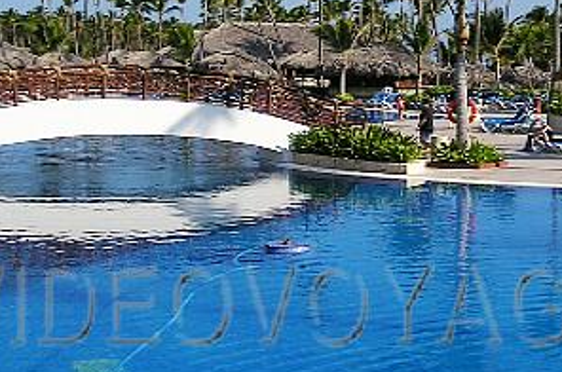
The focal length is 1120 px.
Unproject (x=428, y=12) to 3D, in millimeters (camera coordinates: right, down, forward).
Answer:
(8280, -9798, 62360)

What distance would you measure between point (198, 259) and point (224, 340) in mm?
4418

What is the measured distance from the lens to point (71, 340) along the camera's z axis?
485 inches

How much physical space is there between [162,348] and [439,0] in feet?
55.3

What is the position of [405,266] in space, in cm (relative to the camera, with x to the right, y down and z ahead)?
(173, 112, 1557)

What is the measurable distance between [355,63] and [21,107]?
1020 inches

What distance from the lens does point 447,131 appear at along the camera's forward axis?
1387 inches

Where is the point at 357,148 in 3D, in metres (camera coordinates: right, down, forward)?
(1.78, -0.86, 25.99)

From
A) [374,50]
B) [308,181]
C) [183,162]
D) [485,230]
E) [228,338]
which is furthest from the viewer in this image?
[374,50]

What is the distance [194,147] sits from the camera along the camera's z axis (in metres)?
36.1

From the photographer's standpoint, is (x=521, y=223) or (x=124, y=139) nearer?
(x=521, y=223)

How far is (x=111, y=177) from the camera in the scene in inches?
1072

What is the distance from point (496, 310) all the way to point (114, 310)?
4490 mm

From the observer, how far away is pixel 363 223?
63.2 ft

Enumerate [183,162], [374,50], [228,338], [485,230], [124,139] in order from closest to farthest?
[228,338]
[485,230]
[183,162]
[124,139]
[374,50]

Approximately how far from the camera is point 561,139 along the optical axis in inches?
1218

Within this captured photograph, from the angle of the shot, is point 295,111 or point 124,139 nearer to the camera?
point 295,111

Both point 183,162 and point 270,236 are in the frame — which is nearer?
point 270,236

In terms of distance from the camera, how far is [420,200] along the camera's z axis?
71.2ft

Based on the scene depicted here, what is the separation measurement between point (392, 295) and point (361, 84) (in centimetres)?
4969

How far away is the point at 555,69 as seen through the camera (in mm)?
38138

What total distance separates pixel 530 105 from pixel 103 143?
50.3 ft

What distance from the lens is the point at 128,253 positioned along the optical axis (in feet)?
55.9
